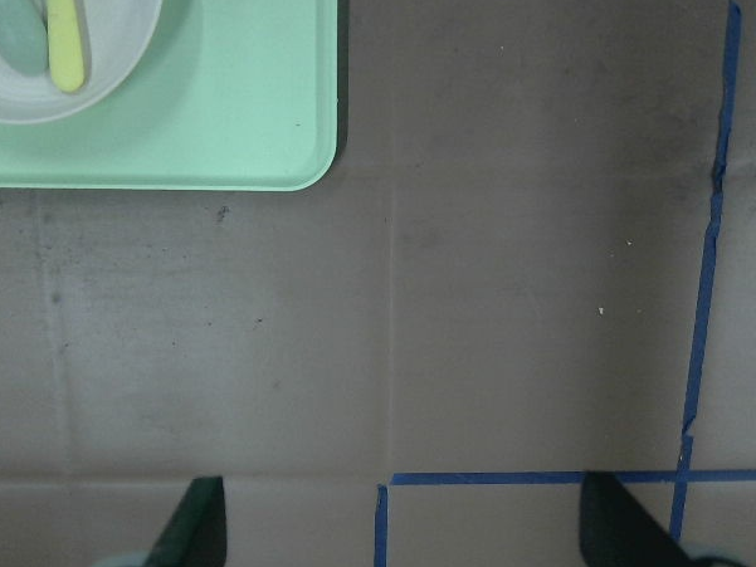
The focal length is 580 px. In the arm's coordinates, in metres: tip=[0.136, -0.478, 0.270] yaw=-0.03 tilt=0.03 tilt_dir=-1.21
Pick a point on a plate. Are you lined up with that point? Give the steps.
Plate: pixel (122, 4)
Where the gripper would land: (370, 308)
Gap right in the image ≈ -0.159 m
Gap up in the image ≈ 0.211 m
Image right, in the arm's axes = (cos(yaw), sin(yaw)) = (cos(-0.03), sin(-0.03)) = (1.000, -0.030)
Image up, in the arm's axes = (-sin(yaw), cos(yaw)) = (0.030, 1.000)
Move = gap right × image right + gap up × image up = -0.159 × (1.000, -0.030) + 0.211 × (0.030, 1.000) = (-0.153, 0.216) m
Goal = tip + move = (0.136, -0.478) + (-0.153, 0.216) = (-0.017, -0.262) m
Length of the move = √((-0.153)² + 0.216²) = 0.265 m
Lined up (within 0.02 m)? 0.265 ≥ 0.02, so no
